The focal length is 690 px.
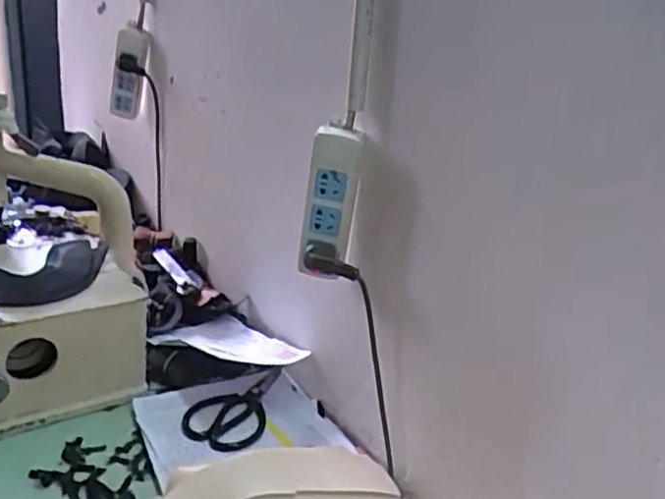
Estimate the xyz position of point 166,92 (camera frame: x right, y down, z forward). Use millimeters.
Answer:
(-283, -267, 1160)

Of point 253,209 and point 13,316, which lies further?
point 253,209

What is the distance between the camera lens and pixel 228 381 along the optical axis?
35.85 inches

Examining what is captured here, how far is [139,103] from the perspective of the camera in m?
1.203

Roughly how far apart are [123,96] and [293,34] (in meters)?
0.584

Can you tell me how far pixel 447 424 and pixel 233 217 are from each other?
0.679 m

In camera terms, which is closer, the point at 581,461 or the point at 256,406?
the point at 581,461

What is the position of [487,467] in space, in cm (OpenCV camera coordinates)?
(15.2, 21.4, 68.1)

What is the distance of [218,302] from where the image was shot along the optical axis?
1.062 metres

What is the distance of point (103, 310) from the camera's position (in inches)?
31.78

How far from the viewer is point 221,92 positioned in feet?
3.278

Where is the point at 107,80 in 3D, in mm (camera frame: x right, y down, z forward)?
(-441, -332, 1330)

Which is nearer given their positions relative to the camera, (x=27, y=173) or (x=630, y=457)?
(x=630, y=457)

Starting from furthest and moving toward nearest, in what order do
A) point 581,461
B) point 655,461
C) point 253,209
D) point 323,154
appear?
1. point 253,209
2. point 323,154
3. point 581,461
4. point 655,461

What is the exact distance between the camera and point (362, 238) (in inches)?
28.92

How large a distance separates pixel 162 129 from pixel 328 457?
712mm

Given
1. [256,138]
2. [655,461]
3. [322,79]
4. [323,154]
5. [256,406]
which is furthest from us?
[256,138]

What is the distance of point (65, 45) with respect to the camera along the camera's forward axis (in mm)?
1613

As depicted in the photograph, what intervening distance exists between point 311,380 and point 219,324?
7.19 inches

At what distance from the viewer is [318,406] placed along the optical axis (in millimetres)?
894

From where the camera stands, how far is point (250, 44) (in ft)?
2.722

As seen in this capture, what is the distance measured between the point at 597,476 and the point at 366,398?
0.302 metres

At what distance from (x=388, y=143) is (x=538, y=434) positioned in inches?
12.63
